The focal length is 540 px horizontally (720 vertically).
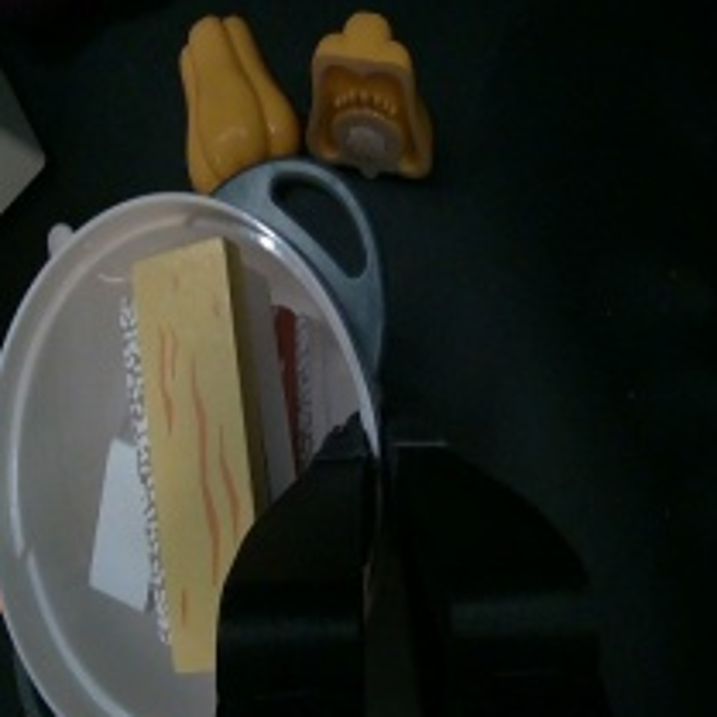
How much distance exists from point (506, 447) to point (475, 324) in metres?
0.036

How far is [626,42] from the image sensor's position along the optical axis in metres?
0.203

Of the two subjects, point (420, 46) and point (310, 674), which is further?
point (420, 46)

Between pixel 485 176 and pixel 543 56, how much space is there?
0.136 ft

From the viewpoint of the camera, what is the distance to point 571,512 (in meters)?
0.192

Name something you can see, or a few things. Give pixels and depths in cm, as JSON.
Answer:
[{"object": "lid", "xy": [60, 440], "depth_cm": 14.4}]

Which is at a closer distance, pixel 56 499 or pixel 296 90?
pixel 56 499

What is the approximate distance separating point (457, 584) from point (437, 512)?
0.016 meters

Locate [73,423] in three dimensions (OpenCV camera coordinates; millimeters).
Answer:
(-78, 13, 145)

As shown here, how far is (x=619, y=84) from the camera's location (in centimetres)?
20.2

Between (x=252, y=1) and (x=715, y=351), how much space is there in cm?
20.6

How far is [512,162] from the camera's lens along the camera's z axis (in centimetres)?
20.5

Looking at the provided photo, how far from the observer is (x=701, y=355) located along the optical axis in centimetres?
19.1

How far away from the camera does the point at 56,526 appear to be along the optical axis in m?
0.144

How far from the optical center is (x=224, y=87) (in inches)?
7.93

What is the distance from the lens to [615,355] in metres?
0.195

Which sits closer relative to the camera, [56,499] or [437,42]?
[56,499]

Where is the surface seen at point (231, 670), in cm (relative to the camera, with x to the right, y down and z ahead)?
(-1.7, 3.1, 7.0)
